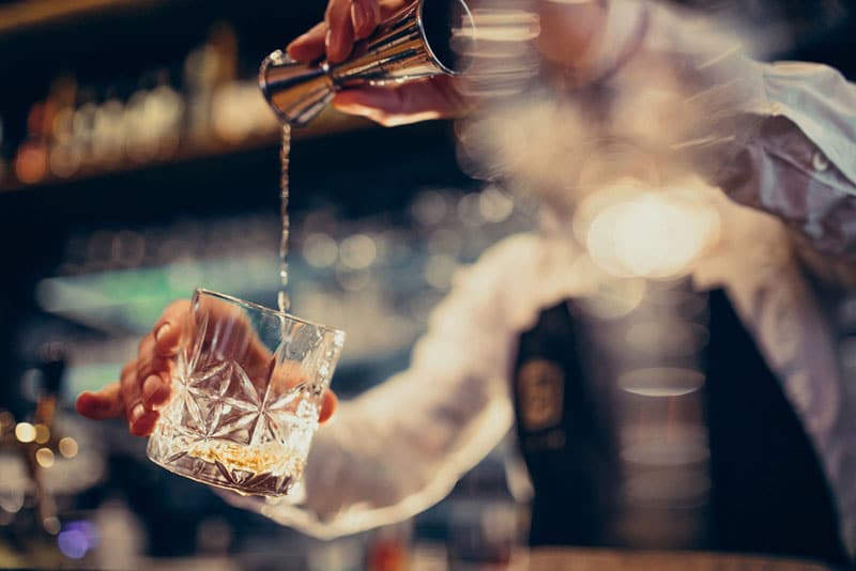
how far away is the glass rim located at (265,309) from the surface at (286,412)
Measured in 3D, the distance from the surface at (286,412) to the glass rim located at (265,309) is 0.064m.
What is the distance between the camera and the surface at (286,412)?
The estimated depth of the surface at (286,412) from the camera is 0.642m.
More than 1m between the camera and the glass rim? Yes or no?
No
